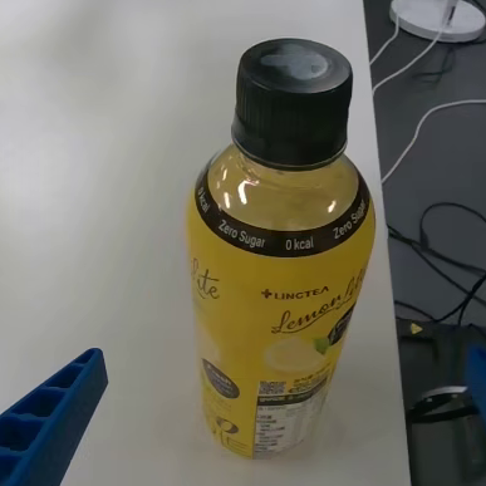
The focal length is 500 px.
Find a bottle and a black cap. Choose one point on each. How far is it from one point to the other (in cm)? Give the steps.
Bottle: pixel (281, 239), depth ~ 13.8 cm
Black cap: pixel (285, 102), depth ~ 11.8 cm
Gap in the image plane ~ 3.4 cm
Depth gap = 13.8 - 11.8 = 2.0 cm
Total distance = sqrt(gap in the image plane**2 + depth gap**2) = sqrt(3.4**2 + 2.0**2) = 3.9 cm
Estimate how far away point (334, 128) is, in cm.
12.7
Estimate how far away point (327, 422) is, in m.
0.27
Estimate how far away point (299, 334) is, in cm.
16.3
